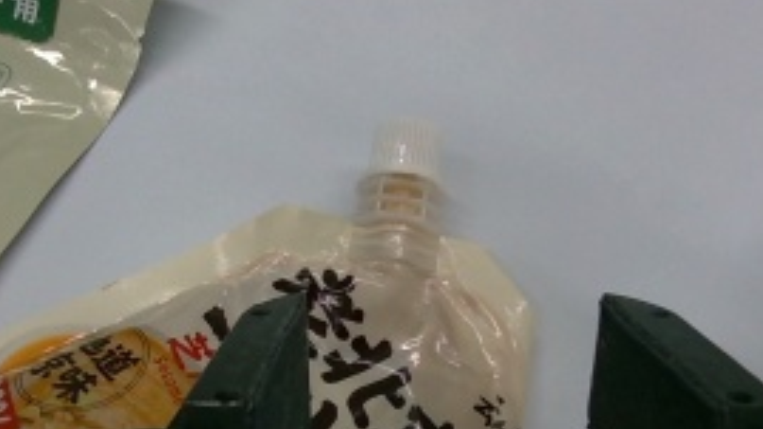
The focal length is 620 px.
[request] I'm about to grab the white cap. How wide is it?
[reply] 1.7 centimeters
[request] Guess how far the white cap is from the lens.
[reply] 17.7 centimeters
